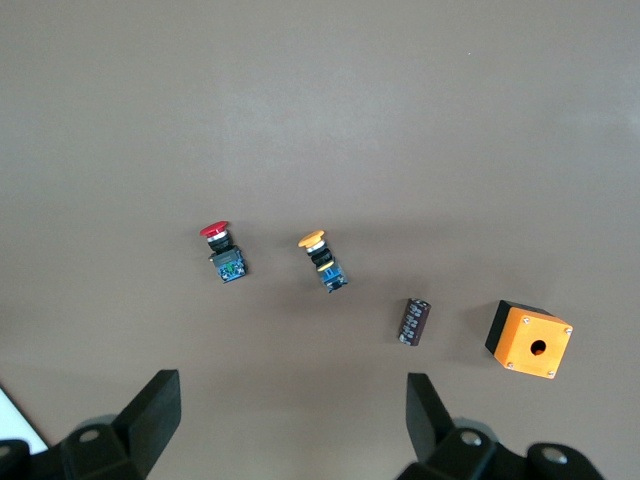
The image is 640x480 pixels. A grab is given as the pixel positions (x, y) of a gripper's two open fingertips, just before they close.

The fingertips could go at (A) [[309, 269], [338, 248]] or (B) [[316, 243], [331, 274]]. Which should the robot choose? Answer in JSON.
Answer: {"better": "A", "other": "too_narrow"}

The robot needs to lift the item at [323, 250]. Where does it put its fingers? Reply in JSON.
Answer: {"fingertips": [[309, 267], [339, 250]]}

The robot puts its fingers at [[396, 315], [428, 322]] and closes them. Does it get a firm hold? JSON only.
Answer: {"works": true}

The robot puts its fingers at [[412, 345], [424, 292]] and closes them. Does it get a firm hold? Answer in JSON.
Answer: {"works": true}

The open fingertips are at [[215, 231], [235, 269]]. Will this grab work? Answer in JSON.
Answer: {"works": false, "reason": "too_narrow"}

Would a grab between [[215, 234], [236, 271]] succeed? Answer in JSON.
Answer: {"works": false, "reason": "too_narrow"}

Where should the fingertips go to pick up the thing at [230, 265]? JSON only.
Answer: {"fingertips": [[205, 258], [245, 242]]}

